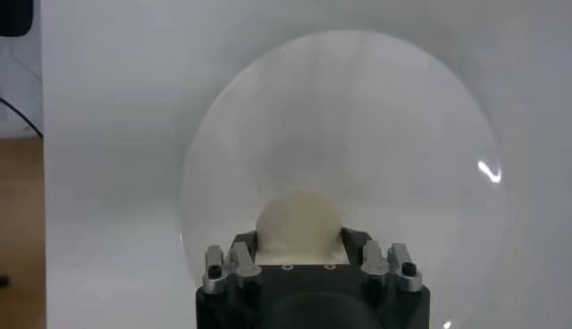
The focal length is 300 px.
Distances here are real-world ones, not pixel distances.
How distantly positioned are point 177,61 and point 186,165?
9.0 centimetres

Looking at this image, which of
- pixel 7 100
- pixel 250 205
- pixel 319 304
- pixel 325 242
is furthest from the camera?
pixel 7 100

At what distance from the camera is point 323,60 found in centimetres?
25.6

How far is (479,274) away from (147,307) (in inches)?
12.97

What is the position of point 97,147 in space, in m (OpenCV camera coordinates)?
(-0.156, -0.019, 0.239)

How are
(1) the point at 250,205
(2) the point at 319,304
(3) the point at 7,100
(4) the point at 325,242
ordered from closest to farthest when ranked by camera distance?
(2) the point at 319,304 → (4) the point at 325,242 → (1) the point at 250,205 → (3) the point at 7,100

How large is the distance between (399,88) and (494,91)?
0.393 ft

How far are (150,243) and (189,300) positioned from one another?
61 millimetres

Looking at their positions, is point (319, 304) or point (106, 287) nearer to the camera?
point (319, 304)

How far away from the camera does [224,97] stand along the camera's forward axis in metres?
0.25

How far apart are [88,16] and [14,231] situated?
36.45 inches

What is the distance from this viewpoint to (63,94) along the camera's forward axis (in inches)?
9.19

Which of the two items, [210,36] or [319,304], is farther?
[210,36]

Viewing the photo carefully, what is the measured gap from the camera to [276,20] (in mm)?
262

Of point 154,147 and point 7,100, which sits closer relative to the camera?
point 154,147

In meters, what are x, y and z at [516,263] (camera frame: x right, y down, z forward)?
(0.254, 0.104, 0.324)

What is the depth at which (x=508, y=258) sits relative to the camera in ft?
1.06

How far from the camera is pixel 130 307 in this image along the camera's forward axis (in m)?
0.25

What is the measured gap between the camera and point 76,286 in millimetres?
240

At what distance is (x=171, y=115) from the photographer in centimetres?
24.9

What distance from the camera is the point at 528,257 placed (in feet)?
1.08

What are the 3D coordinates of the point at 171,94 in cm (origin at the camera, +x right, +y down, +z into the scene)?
(-9.9, -6.4, 24.8)

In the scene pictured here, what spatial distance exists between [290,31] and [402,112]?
129mm
